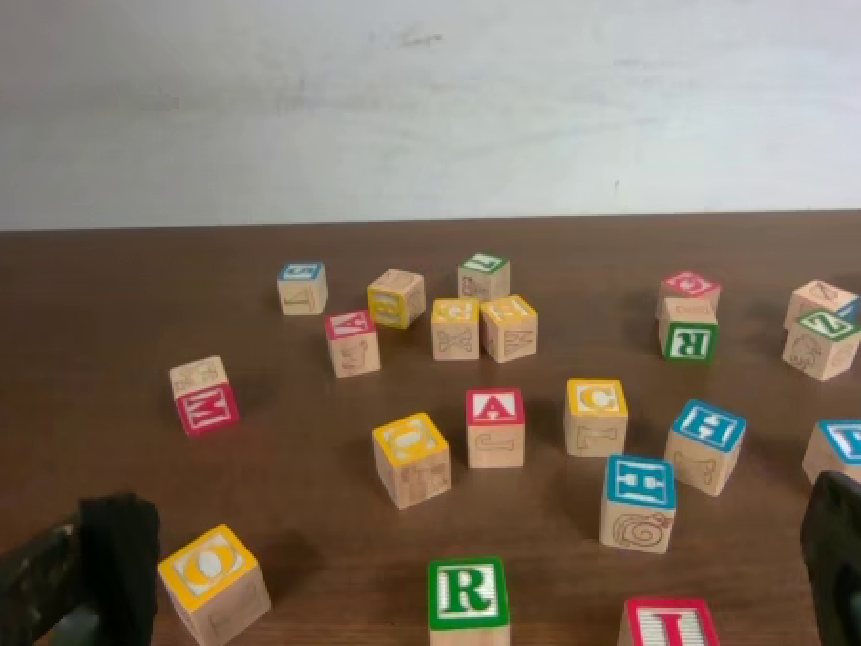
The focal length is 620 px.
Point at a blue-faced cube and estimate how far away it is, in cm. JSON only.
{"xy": [709, 429], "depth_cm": 30.9}
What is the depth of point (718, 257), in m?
0.536
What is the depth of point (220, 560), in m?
0.251
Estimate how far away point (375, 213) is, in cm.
62.6
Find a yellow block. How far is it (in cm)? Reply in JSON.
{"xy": [207, 566], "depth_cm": 25.0}
